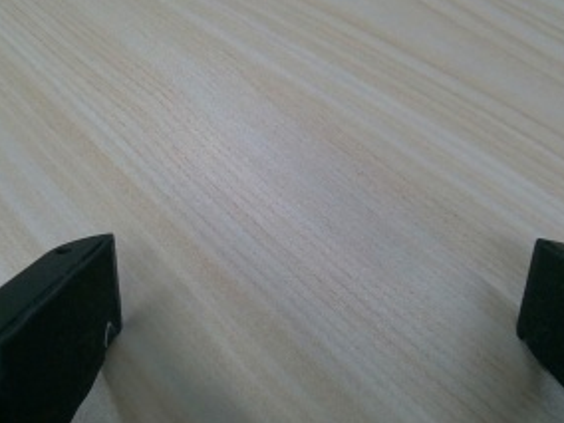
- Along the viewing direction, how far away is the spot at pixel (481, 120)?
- 5.0 inches
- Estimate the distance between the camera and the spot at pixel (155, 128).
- 4.9 inches
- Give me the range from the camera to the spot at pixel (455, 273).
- 4.1 inches
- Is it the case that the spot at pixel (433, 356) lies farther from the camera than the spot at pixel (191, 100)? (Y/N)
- N
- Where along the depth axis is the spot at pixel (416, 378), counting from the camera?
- 3.7 inches
